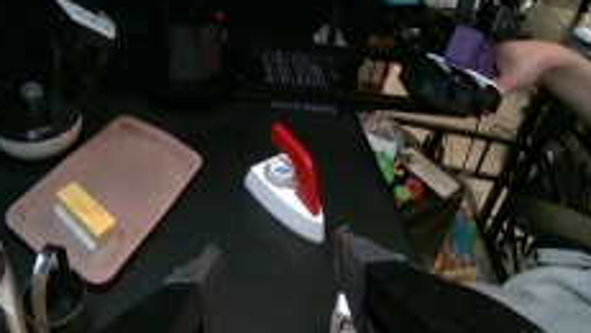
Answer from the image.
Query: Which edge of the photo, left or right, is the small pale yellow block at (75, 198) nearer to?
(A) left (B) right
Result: (A) left
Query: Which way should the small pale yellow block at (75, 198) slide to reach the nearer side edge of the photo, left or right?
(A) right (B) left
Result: (B) left
